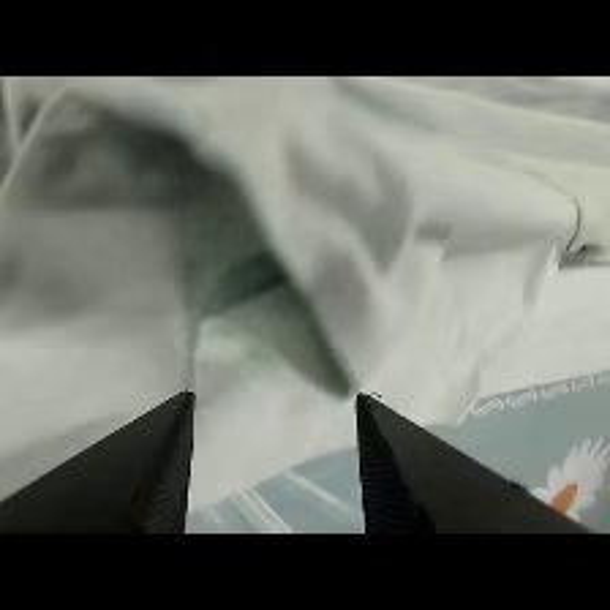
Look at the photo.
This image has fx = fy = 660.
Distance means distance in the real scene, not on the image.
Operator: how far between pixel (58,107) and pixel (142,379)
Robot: It's about 90 millimetres.
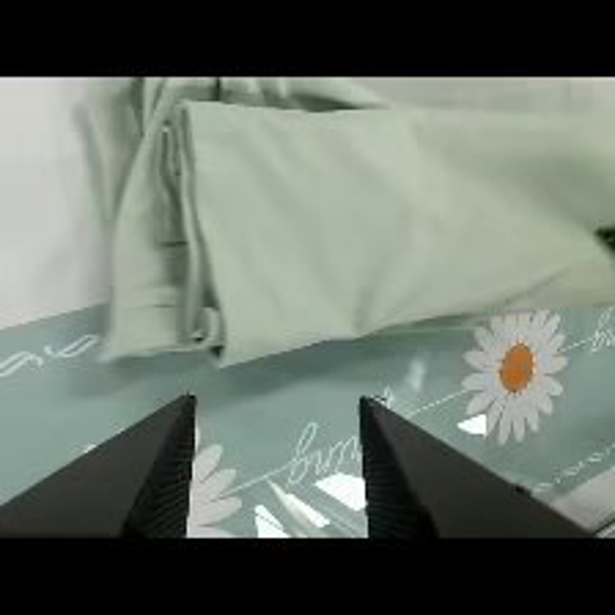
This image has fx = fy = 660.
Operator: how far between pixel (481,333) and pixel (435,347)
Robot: It's about 47 millimetres.
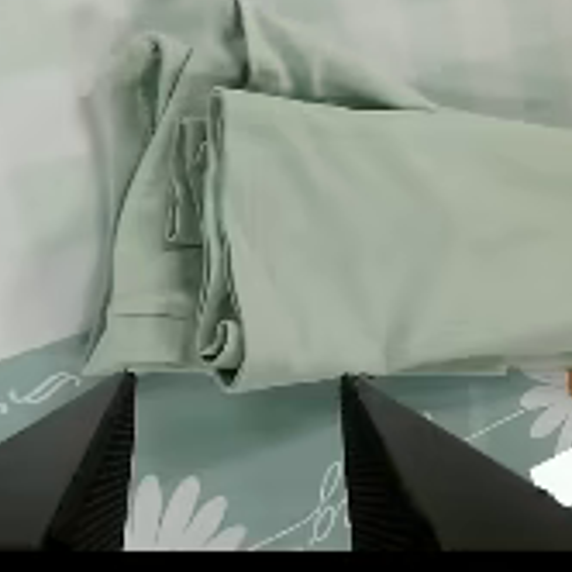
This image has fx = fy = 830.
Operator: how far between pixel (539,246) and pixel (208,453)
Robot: It's about 224 millimetres.
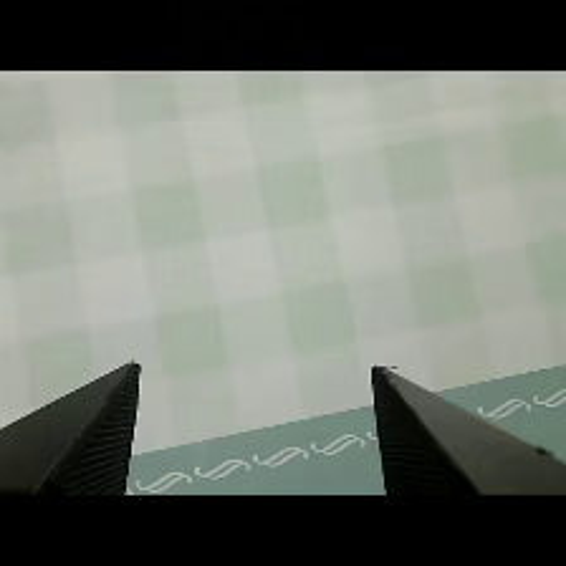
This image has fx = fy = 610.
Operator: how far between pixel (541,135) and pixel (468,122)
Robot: It's about 47 millimetres.
